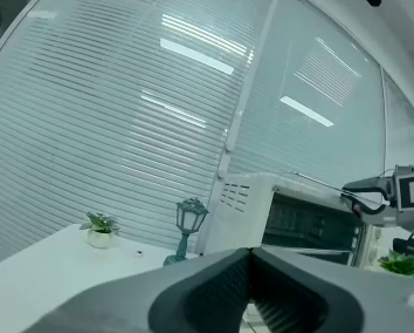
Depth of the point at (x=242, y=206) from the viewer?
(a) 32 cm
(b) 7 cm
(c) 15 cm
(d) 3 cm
a
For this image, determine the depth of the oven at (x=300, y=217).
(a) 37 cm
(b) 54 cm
b
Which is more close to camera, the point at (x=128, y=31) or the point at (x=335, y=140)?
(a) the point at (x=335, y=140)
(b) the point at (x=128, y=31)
b
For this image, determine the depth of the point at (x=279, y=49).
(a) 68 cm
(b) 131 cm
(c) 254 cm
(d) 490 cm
a
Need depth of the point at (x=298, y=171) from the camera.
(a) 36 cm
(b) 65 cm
b
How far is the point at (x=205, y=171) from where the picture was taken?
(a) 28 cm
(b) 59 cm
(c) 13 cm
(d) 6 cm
b
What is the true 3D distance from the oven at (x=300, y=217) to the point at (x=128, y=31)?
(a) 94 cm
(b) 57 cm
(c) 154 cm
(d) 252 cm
a
